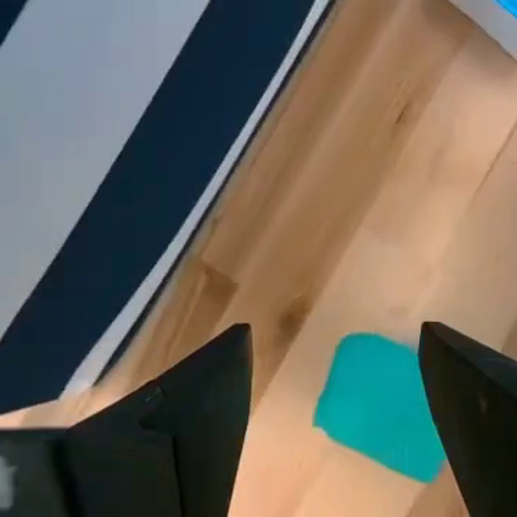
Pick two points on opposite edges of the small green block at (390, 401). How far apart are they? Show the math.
Actual size ~ 4.7 cm
Opposite edges: (370, 457), (411, 347)
Size in the image = sqrt((411 - 370)**2 + (457 - 347)**2) = 117 px
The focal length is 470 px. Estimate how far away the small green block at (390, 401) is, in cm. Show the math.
Depth = focal length * actual size / size in the image = 470 * 4.7 / 117 = 18.9 cm
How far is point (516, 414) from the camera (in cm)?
6.8
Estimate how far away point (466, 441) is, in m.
0.083
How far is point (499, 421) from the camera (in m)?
0.072
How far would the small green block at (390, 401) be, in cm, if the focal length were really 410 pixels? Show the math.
Depth = focal length * actual size / size in the image = 410 * 4.7 / 117 = 16.5 cm
